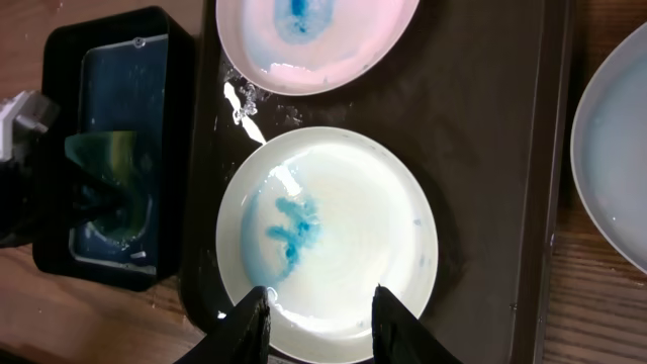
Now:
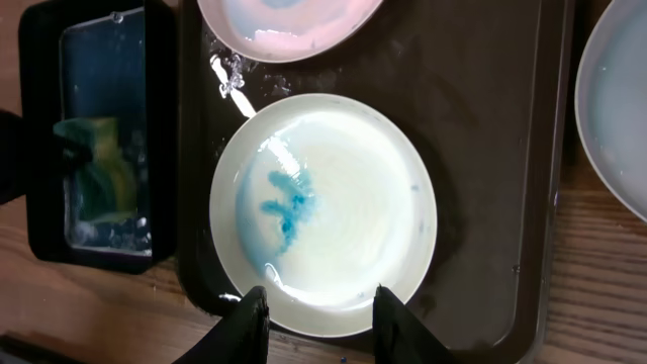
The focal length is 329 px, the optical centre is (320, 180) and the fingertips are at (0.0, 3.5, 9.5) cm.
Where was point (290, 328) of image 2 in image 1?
[289, 353]
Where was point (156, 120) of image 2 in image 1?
[170, 142]
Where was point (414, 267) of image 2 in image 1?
[415, 299]
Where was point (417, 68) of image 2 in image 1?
[423, 108]
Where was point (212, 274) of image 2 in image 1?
[213, 295]
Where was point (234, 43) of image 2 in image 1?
[249, 73]
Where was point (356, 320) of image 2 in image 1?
[355, 348]
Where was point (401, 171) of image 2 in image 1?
[404, 205]
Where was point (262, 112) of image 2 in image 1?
[273, 141]
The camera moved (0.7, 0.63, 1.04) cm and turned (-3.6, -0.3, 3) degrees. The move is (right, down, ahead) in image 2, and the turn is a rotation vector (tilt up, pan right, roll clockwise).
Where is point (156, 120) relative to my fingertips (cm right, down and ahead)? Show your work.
Same point in image 1: (170, 142)
Lens distortion: small, but there's too little parallax to triangulate reliably
Estimated depth ≈ 29.6 cm
Right of the camera = (x − centre x) × depth / focal length = (156 − 320) × 29.6 / 329 = -14.8 cm
Down from the camera = (y − centre y) × depth / focal length = (120 − 180) × 29.6 / 329 = -5.4 cm
Offset = (right, down, depth) − fingertips = (-14.8, -5.4, 29.6) − (0.0, 3.5, 9.5) = (-14.8, -8.9, 20.1) cm
Between the fingers? no
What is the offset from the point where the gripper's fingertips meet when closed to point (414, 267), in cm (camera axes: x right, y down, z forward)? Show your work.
Same point in image 1: (415, 299)
Lens distortion: small
With the camera's turn undone = (415, 299) rotated by (3.6, 0.3, -3) degrees = (420, 271)
Parallax in x = 420 − 414 = 6 px, too small to triangulate
Estimated depth ≈ 23.7 cm
Right of the camera = (x − centre x) × depth / focal length = (414 − 320) × 23.7 / 329 = 6.8 cm
Down from the camera = (y − centre y) × depth / focal length = (267 − 180) × 23.7 / 329 = 6.3 cm
Offset = (right, down, depth) − fingertips = (6.8, 6.3, 23.7) − (0.0, 3.5, 9.5) = (6.8, 2.8, 14.2) cm
Between the fingers? no
